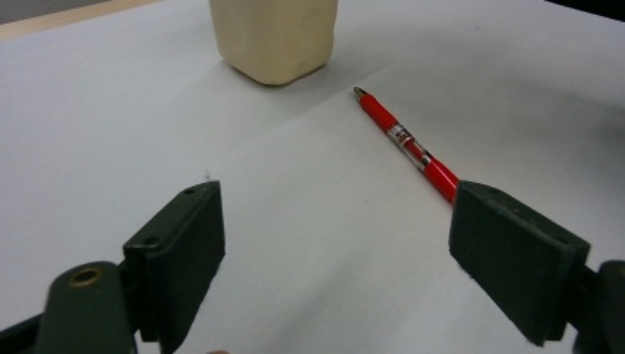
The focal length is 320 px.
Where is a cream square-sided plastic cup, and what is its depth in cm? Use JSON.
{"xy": [274, 33], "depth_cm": 22.8}
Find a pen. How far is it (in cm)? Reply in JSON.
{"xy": [441, 177], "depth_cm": 20.0}
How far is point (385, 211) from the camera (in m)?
0.194
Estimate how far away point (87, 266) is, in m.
0.066
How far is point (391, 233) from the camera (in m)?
0.184
